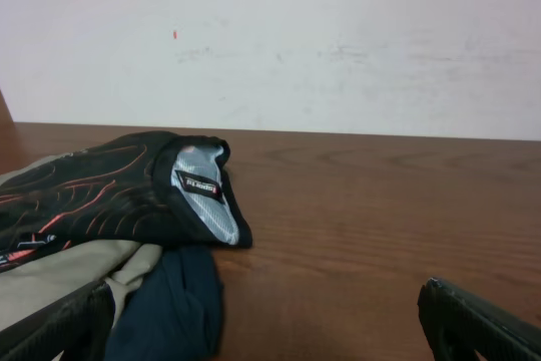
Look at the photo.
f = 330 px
How much farther forward along the gripper's axis is the dark blue garment at x=168, y=326 than the fingertips? Answer in m. Answer in JSON.
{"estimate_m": 0.09}
Find the gripper-frame vertical offset from the pointing axis to the dark blue garment at x=168, y=326. Answer in m. Answer in JSON. Use signs: + is up.
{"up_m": -0.12}
How far should the hand move laterally to line up with the dark blue garment at x=168, y=326? Answer in m. Answer in JSON. Positive means left.
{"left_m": 0.07}
